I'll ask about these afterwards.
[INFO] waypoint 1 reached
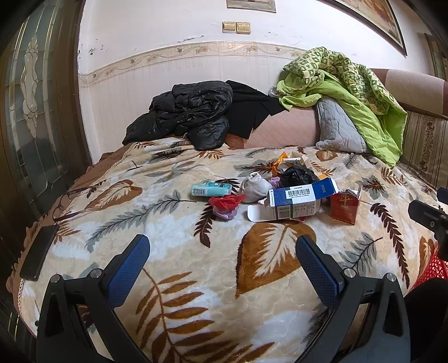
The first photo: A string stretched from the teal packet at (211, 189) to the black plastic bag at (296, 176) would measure 161 millimeters.
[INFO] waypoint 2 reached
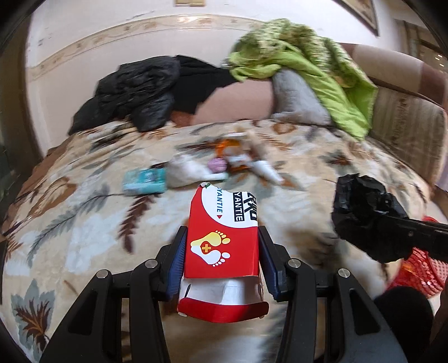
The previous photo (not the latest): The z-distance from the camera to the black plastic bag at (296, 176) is 287 millimeters.
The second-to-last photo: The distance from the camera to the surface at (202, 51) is 762 millimeters.
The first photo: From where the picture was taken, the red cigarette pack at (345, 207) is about 236 millimeters away.
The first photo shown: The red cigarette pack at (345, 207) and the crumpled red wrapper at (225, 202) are 207 millimeters apart.
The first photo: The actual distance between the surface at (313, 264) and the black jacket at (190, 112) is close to 699 millimeters.
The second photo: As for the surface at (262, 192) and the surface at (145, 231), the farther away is the surface at (262, 192).
